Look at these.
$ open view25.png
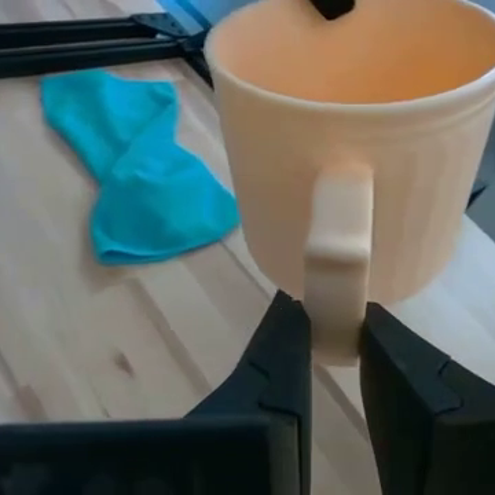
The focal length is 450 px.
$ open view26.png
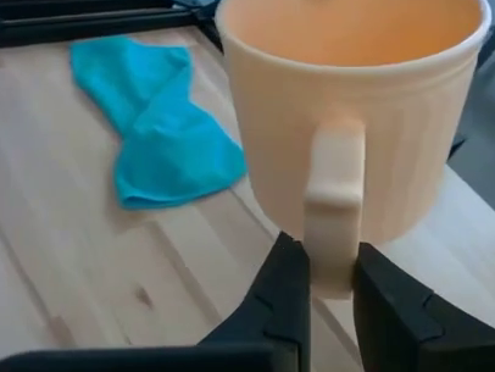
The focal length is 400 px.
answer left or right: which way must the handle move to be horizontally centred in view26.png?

left

